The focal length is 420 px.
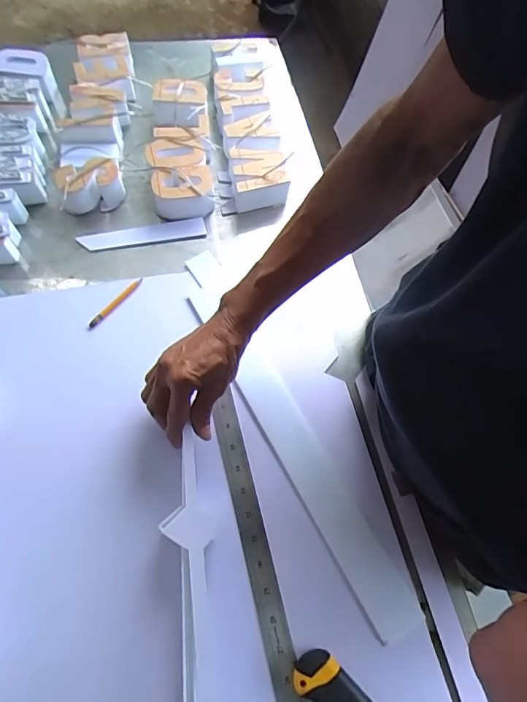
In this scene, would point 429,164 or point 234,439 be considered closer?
point 429,164

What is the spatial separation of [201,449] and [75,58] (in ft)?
2.14

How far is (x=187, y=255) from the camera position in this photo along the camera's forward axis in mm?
610

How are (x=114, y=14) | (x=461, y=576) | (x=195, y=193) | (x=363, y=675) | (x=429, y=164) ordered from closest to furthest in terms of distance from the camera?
(x=429, y=164), (x=363, y=675), (x=461, y=576), (x=195, y=193), (x=114, y=14)

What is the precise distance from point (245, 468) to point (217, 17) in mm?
2520

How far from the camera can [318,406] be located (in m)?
0.54

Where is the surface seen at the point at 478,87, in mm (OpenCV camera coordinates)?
(131, -160, 254)

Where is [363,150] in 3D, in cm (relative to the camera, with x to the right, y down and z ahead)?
(8.6, -17.2, 35.9)

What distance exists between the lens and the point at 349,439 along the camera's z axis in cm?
52.7

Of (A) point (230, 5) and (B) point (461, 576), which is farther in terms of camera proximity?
(A) point (230, 5)

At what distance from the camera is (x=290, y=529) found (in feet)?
1.52

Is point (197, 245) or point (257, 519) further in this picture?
point (197, 245)

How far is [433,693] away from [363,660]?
76mm

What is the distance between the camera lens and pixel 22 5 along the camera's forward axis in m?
1.79

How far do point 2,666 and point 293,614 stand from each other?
0.36 metres

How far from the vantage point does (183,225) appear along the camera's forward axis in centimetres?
60.5

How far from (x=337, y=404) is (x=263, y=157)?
37.6 centimetres

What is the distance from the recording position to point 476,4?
0.764 ft

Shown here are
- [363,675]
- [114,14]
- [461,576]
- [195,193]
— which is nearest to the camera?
[363,675]

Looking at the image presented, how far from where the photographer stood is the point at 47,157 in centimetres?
63.6

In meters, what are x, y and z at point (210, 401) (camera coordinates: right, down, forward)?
(-0.055, 0.053, 0.438)

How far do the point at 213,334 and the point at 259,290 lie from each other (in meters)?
0.06

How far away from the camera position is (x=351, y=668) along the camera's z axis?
1.348 feet
